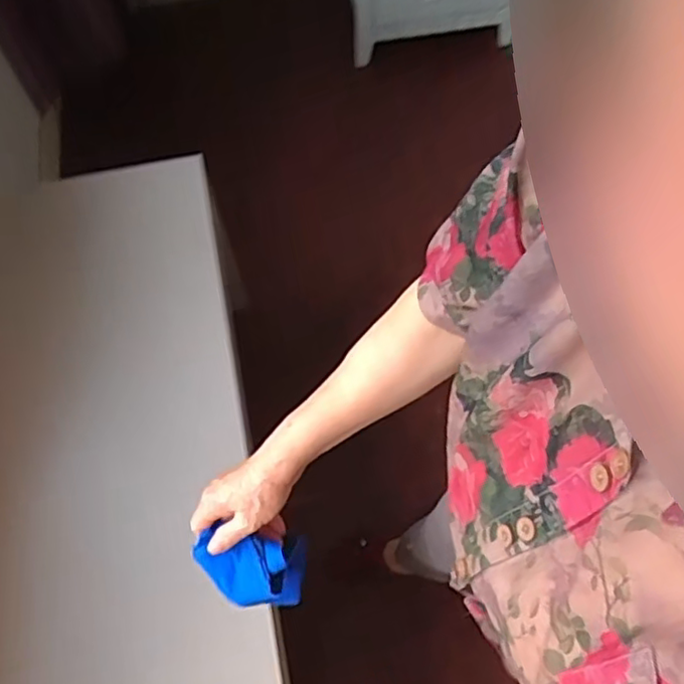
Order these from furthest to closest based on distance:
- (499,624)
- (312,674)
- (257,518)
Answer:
(312,674), (257,518), (499,624)

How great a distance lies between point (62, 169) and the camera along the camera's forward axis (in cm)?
225.4

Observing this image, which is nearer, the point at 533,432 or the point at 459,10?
the point at 533,432

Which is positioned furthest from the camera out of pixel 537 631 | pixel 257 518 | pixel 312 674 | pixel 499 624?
pixel 312 674

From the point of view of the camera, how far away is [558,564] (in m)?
0.334

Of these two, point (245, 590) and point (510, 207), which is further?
point (245, 590)

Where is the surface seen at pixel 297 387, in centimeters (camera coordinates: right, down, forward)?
(-16.8, 17.1, 240.6)

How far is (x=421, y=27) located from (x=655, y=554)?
1825mm

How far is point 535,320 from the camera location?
34.6 centimetres

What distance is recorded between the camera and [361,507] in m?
1.274

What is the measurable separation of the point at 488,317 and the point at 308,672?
1.018m

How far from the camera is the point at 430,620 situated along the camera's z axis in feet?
4.013

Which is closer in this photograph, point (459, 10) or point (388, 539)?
point (388, 539)

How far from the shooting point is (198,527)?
614 mm

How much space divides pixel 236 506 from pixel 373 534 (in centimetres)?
73.6

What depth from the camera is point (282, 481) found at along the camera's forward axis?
576mm

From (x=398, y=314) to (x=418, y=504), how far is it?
0.827 m

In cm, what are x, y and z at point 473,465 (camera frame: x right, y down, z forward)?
(8.0, 7.5, 39.3)

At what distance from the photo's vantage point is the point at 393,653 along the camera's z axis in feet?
3.919

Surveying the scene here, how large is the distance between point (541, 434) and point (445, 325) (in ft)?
0.581

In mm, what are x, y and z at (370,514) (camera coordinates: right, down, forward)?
(57, 342, 1275)

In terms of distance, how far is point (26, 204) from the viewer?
1121mm

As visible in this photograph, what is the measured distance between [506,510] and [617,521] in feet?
0.277
